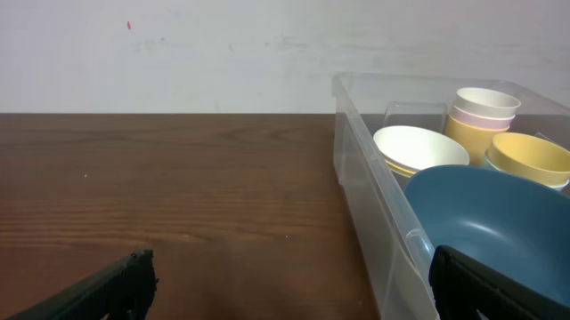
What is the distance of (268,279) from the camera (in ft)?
0.926

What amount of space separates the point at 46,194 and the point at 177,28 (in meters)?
0.331

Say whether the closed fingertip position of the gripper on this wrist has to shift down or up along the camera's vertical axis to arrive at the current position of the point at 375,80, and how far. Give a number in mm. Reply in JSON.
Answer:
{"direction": "up", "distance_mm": 150}

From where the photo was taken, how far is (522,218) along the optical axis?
0.876ft

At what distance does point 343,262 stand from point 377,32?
17.17 inches

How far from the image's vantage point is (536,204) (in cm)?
26.0

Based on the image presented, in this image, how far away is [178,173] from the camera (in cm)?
42.2

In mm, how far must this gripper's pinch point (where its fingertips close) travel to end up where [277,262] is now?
217

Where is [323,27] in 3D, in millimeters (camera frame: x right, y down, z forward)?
(67, -245, 527)

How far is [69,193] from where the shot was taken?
1.228 ft

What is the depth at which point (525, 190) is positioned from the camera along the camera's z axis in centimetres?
26.6

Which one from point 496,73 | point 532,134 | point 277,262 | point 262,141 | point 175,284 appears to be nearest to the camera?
point 175,284

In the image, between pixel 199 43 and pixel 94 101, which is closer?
pixel 199 43

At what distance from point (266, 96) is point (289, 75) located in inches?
2.42

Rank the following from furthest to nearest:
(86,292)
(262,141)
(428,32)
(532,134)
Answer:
1. (428,32)
2. (262,141)
3. (532,134)
4. (86,292)

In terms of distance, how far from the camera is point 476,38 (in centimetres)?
56.6

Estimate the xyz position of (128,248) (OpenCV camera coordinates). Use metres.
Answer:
(-0.168, 0.093, 0.305)

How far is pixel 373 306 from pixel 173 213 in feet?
0.806

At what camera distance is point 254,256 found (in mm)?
306

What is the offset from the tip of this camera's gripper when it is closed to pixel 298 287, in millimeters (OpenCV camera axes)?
(12, 88, 182)

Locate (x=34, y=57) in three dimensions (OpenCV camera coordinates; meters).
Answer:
(-0.452, -0.185, 0.512)

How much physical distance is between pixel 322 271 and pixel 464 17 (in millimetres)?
550

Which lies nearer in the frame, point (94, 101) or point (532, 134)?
point (532, 134)

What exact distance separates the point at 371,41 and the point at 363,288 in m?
0.451

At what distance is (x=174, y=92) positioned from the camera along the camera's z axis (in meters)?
0.565

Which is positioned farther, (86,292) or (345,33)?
(345,33)

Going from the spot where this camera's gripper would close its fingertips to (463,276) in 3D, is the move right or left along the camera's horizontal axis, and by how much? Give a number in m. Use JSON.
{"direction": "right", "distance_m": 0.049}
